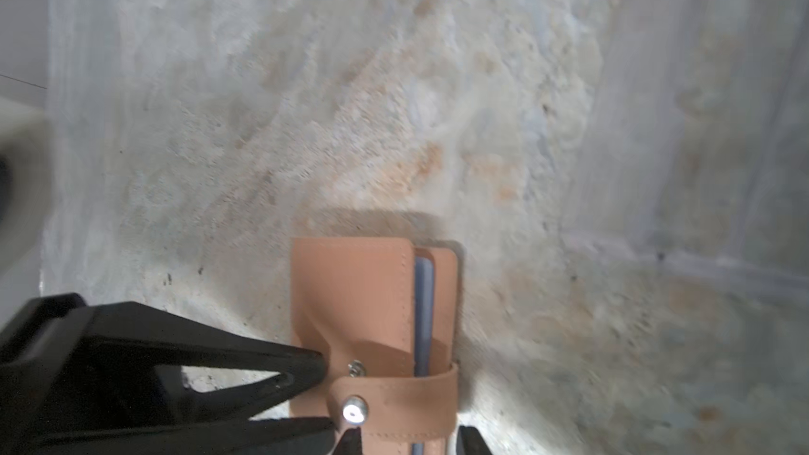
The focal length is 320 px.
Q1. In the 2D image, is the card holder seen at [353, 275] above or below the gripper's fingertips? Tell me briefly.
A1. In the 2D image, the card holder seen at [353, 275] is above the gripper's fingertips.

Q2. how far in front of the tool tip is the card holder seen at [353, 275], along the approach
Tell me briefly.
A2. Approximately 54 mm.

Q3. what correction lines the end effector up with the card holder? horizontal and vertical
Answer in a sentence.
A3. Move 21 mm to the left and 24 mm up to align with the card holder.

